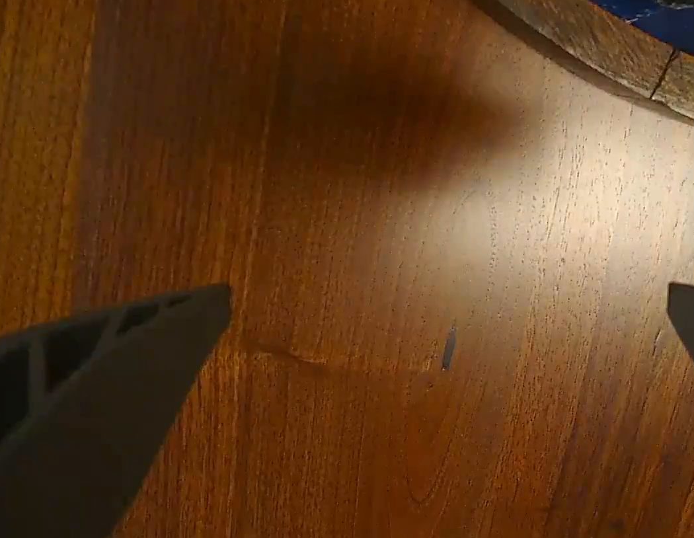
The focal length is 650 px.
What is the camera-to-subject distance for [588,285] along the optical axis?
0.735 ft

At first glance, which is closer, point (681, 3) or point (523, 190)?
point (681, 3)

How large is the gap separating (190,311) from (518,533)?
0.657ft

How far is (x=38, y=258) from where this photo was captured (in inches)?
9.85

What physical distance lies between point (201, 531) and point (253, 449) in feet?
0.150

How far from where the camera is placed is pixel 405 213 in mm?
225

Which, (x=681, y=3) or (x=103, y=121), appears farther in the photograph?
(x=103, y=121)

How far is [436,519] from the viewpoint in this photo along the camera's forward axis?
0.260 m

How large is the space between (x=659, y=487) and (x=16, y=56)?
28.9 cm

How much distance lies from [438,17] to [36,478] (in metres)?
0.176

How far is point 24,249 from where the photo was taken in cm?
25.0

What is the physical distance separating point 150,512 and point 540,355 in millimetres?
167

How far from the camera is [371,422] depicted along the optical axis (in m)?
0.251

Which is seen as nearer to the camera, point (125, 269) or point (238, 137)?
point (238, 137)

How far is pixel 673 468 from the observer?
0.241 meters

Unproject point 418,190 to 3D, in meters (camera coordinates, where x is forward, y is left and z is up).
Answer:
(0.222, -0.023, 0.025)

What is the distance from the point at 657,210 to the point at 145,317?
179 mm

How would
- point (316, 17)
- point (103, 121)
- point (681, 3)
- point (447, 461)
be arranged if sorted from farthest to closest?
point (447, 461) → point (103, 121) → point (316, 17) → point (681, 3)

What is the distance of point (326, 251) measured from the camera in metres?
0.233

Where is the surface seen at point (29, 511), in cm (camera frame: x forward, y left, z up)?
(7.7, 3.6, -2.8)

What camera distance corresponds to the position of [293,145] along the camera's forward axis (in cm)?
22.3

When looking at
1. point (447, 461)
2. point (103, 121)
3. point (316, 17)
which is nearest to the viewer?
point (316, 17)

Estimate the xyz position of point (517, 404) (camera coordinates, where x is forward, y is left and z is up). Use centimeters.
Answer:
(24.1, -6.1, -5.1)
